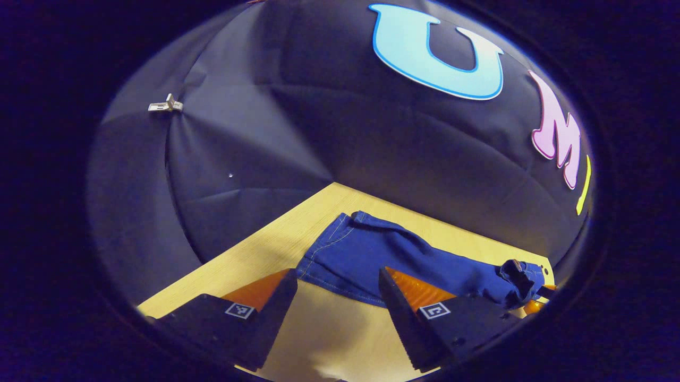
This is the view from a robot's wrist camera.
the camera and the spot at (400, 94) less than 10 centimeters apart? No.
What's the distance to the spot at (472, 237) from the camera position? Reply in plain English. It's 31.4 centimeters away.
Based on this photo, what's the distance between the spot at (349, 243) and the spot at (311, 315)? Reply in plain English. About 15.5 centimeters.
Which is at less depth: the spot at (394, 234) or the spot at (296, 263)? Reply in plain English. The spot at (296, 263) is nearer the lens.
